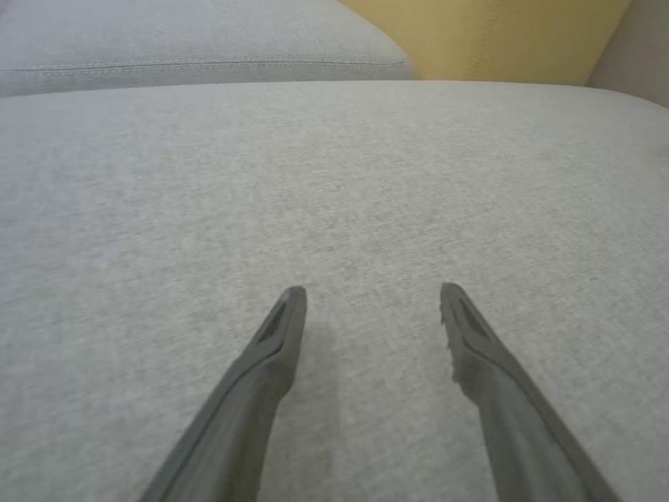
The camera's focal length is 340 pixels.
Operator: Find the depth of the point at (x=605, y=288). Use cm.
Robot: 13.8 centimetres
Operator: Which is nearer to the camera, would you say: the point at (x=308, y=355) or the point at (x=594, y=139)?
Robot: the point at (x=308, y=355)
Operator: For this image, determine the depth of the point at (x=325, y=187). Use cm.
Robot: 16.5 centimetres
